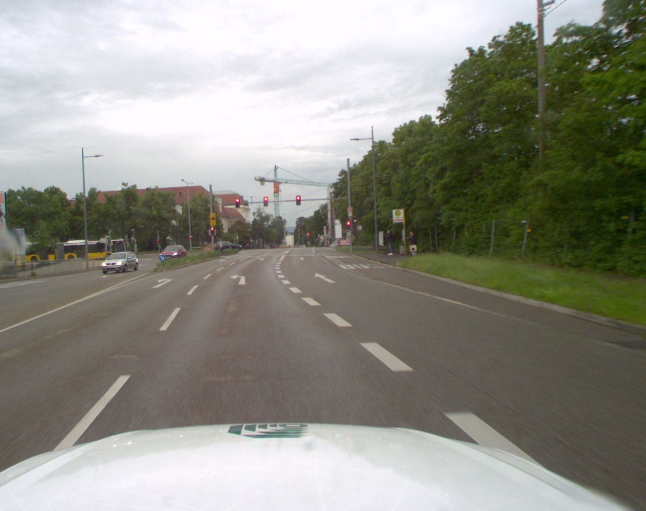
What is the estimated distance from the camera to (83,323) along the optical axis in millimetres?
9018

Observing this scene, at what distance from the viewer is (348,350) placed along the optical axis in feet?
21.9

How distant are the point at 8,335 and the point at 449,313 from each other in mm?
8305

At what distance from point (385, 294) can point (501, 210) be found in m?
15.7

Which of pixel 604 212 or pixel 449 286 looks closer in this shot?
pixel 449 286

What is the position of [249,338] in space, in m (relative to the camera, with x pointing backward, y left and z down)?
(-7.62, 1.20, 1.28)

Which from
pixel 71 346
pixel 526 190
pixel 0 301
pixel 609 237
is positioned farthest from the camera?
pixel 526 190

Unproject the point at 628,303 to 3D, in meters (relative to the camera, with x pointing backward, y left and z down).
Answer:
(-9.02, -5.06, 0.79)

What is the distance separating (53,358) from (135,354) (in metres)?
1.11

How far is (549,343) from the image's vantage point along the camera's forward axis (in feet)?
23.9

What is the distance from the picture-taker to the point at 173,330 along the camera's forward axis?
820 centimetres

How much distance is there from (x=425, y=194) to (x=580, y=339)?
27.7 metres

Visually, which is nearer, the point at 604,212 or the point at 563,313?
the point at 563,313

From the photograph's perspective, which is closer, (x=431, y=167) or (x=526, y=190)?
(x=526, y=190)

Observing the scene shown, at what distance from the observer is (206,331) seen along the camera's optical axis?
820 cm

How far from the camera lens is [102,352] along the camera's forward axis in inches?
260

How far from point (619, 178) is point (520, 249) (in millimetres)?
7576

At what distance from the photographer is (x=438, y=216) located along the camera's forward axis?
118 ft

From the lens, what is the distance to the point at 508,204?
27281 millimetres

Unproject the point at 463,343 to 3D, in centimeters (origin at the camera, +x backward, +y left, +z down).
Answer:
(-727, -192, 122)

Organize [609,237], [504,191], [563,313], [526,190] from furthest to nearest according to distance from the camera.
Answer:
[504,191] > [526,190] > [609,237] > [563,313]

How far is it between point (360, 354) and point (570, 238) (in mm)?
15433

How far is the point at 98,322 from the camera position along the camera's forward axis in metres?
9.10
